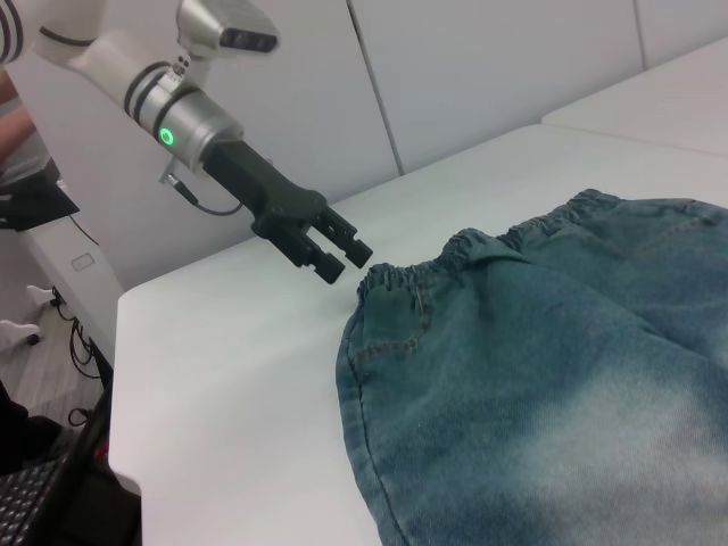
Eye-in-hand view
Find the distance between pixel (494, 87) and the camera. Approximately 90.4 centimetres.
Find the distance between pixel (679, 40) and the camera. Approximately 97.0 centimetres.
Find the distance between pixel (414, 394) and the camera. Approximately 43.9 centimetres.
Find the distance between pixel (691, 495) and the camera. Approximately 30.2 centimetres.
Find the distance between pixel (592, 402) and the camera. Approximately 37.1 centimetres.
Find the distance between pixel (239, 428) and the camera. Approximately 48.1 centimetres.
